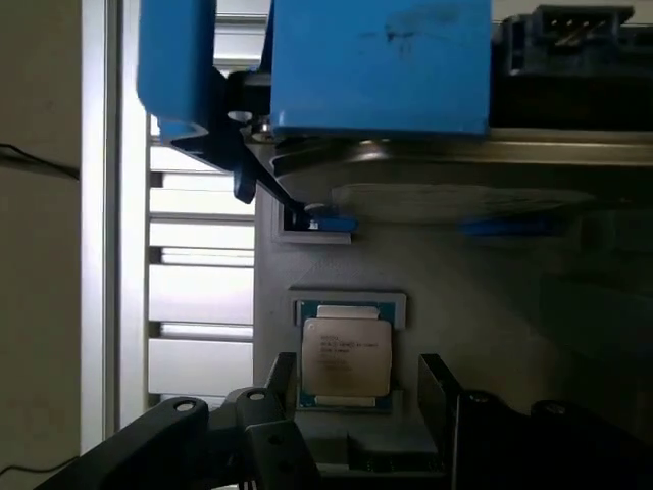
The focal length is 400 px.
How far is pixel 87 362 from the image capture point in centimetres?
20.8

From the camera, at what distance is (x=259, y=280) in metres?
0.20

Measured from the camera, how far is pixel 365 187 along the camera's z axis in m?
0.08

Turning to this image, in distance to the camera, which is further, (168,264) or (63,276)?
(63,276)

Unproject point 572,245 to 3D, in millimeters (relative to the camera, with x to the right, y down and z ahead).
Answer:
(99, -2, 160)

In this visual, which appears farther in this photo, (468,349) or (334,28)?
(468,349)

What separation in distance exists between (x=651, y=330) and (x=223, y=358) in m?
0.18

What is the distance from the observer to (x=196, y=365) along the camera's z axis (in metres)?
0.21

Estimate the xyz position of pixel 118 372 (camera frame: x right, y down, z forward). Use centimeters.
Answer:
(-11.0, 6.5, 21.1)

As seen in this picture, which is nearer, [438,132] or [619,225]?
[438,132]

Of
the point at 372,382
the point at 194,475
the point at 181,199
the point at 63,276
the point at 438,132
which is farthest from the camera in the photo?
the point at 63,276

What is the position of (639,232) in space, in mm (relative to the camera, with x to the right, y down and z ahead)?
(152, -8, 192)

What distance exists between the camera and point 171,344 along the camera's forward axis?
210 mm

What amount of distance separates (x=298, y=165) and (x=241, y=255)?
149 mm

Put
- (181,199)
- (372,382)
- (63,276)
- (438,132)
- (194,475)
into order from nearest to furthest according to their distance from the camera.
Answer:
(438,132) → (194,475) → (372,382) → (181,199) → (63,276)

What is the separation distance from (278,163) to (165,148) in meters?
0.16

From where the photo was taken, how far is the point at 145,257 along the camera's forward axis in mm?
209

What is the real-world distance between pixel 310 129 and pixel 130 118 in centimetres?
19.5

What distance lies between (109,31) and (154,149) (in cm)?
6.4

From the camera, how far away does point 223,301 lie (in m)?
0.21

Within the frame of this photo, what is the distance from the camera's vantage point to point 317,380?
18.7 centimetres

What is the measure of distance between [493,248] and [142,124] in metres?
0.19

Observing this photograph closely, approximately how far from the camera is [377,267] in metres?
0.20
